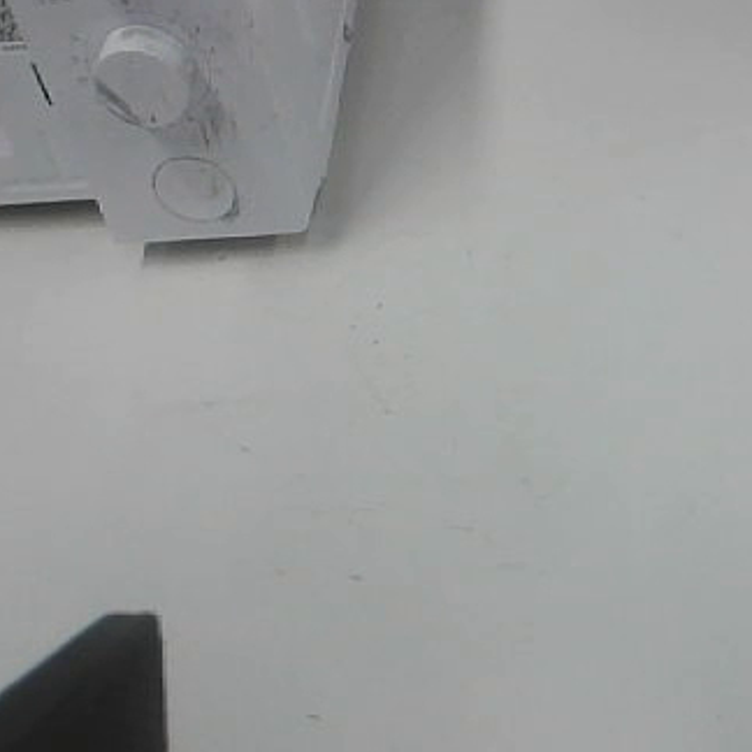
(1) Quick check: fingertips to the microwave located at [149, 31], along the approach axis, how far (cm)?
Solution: 37.6
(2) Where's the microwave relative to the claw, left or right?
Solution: left
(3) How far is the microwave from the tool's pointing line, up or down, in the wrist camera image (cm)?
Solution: 4.2 up
